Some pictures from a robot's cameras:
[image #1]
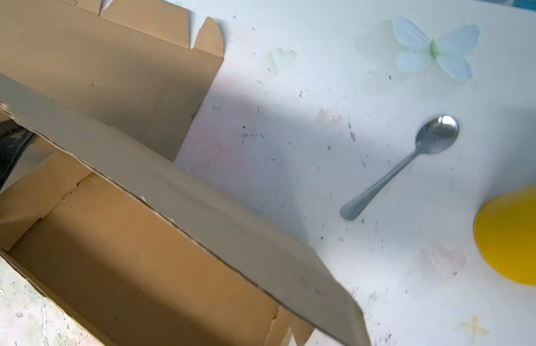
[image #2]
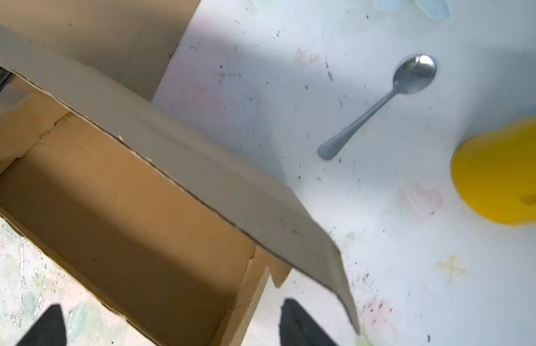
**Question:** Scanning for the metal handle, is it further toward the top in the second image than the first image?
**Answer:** yes

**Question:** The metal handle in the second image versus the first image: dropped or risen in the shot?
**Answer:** risen

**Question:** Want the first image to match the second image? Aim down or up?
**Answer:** down

